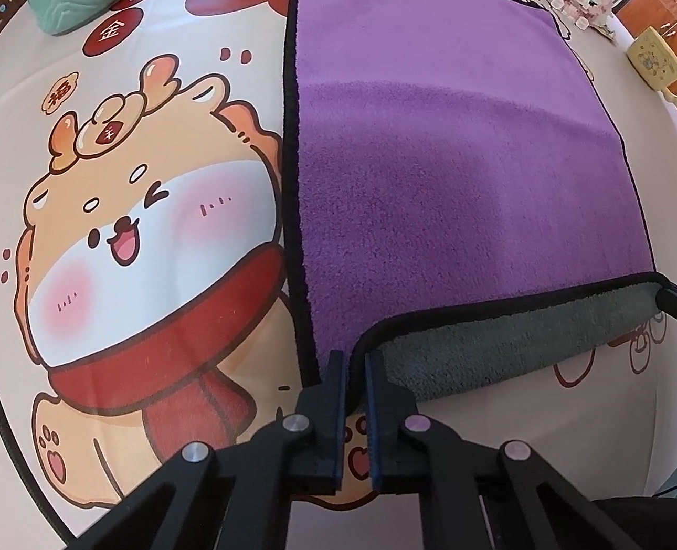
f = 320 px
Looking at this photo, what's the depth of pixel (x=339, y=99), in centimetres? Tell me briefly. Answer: The camera is separated from pixel (x=339, y=99) by 15.6 cm.
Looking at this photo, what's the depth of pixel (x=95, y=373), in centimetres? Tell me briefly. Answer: The camera is separated from pixel (x=95, y=373) by 12.1 cm.
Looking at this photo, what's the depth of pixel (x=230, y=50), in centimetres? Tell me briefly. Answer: The camera is separated from pixel (x=230, y=50) by 16.0 cm.
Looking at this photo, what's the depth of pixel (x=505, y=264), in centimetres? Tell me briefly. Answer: The camera is separated from pixel (x=505, y=264) by 15.2 cm.
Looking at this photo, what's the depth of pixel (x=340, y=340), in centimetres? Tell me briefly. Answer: The camera is separated from pixel (x=340, y=340) by 13.4 cm.
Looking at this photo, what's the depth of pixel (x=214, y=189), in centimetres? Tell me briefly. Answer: The camera is separated from pixel (x=214, y=189) by 14.4 cm.
